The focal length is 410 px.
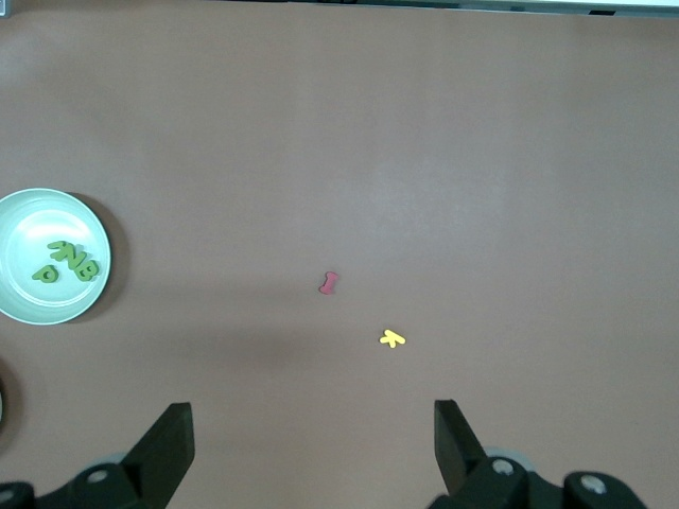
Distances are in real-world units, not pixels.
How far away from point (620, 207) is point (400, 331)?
378 mm

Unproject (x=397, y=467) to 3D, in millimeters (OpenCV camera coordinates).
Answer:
(84, 321, 620)

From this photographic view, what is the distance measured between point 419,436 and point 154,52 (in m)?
0.697

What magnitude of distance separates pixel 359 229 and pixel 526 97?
31.7 centimetres

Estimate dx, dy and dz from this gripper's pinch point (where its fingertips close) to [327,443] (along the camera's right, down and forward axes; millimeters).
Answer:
(-12, 225, 456)

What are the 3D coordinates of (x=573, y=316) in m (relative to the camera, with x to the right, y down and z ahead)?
(0.349, 0.091, 0.615)

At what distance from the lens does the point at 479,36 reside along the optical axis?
601 mm

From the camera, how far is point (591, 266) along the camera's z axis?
612mm

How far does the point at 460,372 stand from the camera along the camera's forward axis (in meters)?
0.618

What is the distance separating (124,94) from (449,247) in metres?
0.532

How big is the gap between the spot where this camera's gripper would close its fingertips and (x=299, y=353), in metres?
0.464

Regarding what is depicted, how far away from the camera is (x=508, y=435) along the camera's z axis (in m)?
0.619

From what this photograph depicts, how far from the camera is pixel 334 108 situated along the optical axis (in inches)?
23.77

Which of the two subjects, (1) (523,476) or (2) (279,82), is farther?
(2) (279,82)

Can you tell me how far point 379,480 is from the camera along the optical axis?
62.1 centimetres

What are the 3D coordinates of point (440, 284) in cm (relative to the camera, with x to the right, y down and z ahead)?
(14.7, 4.3, 61.4)

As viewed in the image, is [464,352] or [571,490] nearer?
[571,490]

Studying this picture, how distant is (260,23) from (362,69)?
16.4cm

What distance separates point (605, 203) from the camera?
23.97 inches

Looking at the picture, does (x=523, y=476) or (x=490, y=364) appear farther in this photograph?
(x=490, y=364)

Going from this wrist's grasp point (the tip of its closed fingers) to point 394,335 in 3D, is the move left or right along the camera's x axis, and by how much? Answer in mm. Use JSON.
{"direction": "right", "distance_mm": 88}

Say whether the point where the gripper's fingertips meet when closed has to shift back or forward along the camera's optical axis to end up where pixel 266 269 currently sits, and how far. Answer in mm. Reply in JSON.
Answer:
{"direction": "forward", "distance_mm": 448}

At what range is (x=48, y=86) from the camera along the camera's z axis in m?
0.602

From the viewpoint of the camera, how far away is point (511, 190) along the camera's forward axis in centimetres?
60.8

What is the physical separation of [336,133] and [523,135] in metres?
0.277
